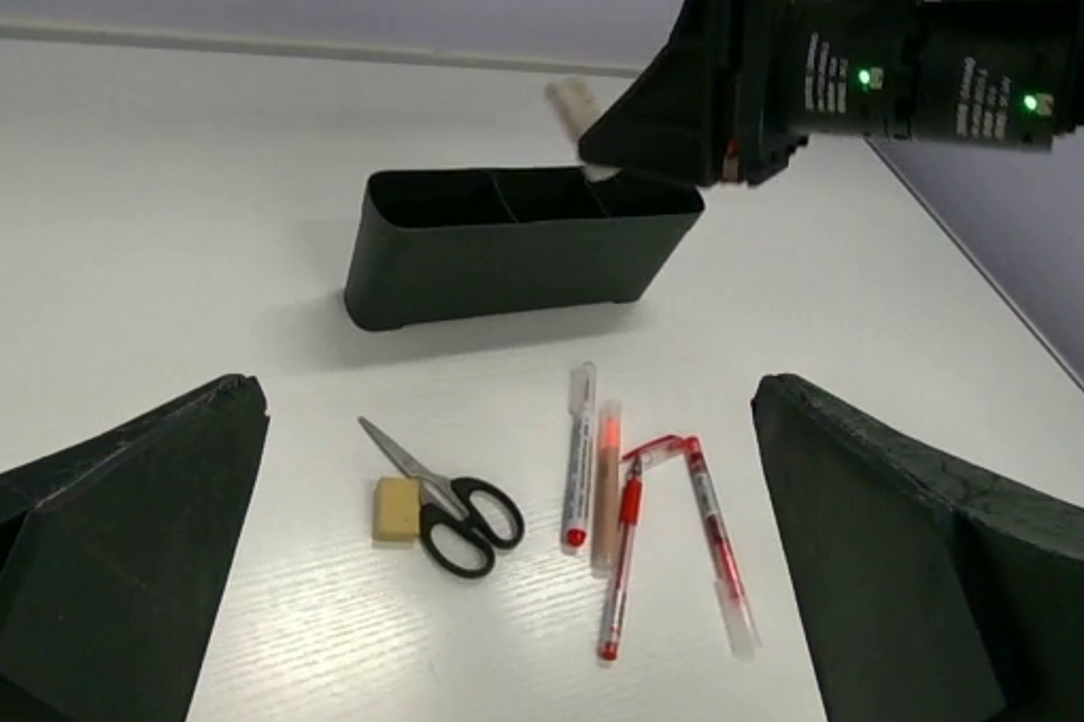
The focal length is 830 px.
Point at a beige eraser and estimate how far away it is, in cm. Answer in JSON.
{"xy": [398, 508], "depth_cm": 44.4}
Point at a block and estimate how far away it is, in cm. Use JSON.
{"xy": [570, 102], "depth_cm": 44.0}
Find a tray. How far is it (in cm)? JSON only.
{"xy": [492, 262], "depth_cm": 51.7}
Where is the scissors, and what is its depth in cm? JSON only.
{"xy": [441, 502], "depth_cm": 46.6}
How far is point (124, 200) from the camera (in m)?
0.533
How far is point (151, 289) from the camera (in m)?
0.495
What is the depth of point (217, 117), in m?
0.614
